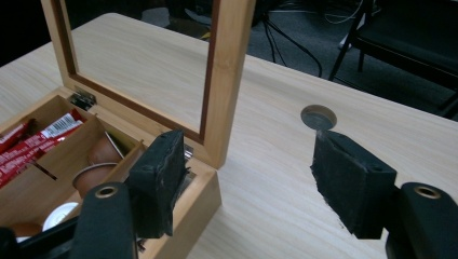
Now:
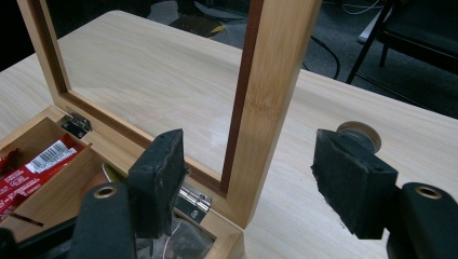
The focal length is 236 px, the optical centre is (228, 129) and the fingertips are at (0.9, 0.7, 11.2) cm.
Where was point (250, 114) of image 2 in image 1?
[216, 73]
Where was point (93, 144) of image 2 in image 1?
[98, 113]
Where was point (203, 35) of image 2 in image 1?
[192, 35]
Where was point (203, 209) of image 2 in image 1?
[187, 157]
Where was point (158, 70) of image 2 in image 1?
[150, 64]
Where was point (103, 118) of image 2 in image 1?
[107, 93]
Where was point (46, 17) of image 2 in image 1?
[64, 11]
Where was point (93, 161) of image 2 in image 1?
[97, 130]
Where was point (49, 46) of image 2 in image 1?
[63, 35]
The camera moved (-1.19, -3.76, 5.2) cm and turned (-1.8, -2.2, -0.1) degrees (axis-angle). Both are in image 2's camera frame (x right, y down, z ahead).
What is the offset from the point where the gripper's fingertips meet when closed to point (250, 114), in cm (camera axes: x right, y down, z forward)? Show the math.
Match in image 1: (216, 73)
Lens distortion: small
Corrected for the turn = (216, 73) rotated by (1.8, 2.2, 0.1) degrees = (225, 65)
Disparity in y = 65 - 114 = -49 px
Pixels from centre = 65 - 129 = -64 px
Depth = (focal length * move down - pixels from centre * move ahead) / disparity = (236 * (-3.76) - (-64) * 5.2) / (-49) = (-887.36 - (-332.8)) / (-49) = -554.56 / (-49) = 11.3 cm
Right of the camera = (x - centre x) * depth / focal length = (250 - 228) * 11.3 / 236 = 1.1 cm
Down from the camera = (y - centre y) * depth / focal length = (114 - 129) * 11.3 / 236 = -0.7 cm
Offset = (right, down, depth) - fingertips = (1.1, -0.7, 11.3) - (0.9, 0.7, 11.2) = (0.2, -1.4, 0.1) cm
Between the fingers? maybe
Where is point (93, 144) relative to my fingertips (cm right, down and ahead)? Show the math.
Match in image 1: (98, 113)
Lens distortion: small
Corrected for the turn = (98, 113) rotated by (1.8, 2.2, 0.1) degrees = (109, 106)
Disparity in y = 106 - 144 = -38 px
Pixels from centre = 106 - 129 = -23 px
Depth = (focal length * move down - pixels from centre * move ahead) / disparity = (236 * (-3.76) - (-23) * 5.2) / (-38) = (-887.36 - (-119.6)) / (-38) = -767.76 / (-38) = 20.2 cm
Right of the camera = (x - centre x) * depth / focal length = (93 - 228) * 20.2 / 236 = -11.6 cm
Down from the camera = (y - centre y) * depth / focal length = (144 - 129) * 20.2 / 236 = 1.3 cm
Offset = (right, down, depth) - fingertips = (-11.6, 1.3, 20.2) - (0.9, 0.7, 11.2) = (-12.5, 0.6, 9.0) cm
Between the fingers? no
